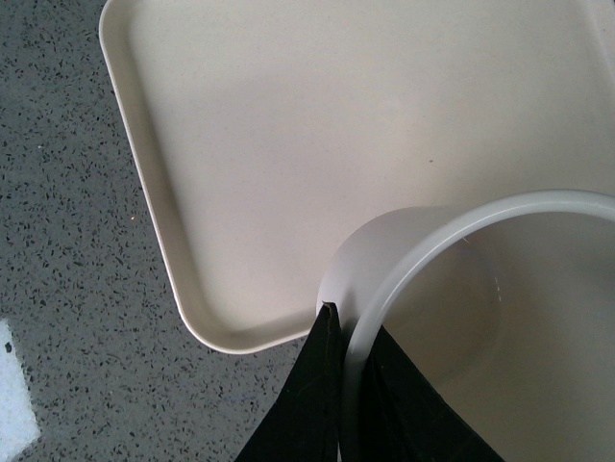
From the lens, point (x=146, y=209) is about 8 inches away.
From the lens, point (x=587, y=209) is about 3 inches away.
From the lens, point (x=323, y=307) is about 4 inches away.
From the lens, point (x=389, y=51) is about 9 inches away.
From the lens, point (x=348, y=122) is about 9 inches away.
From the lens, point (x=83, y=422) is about 8 inches away.
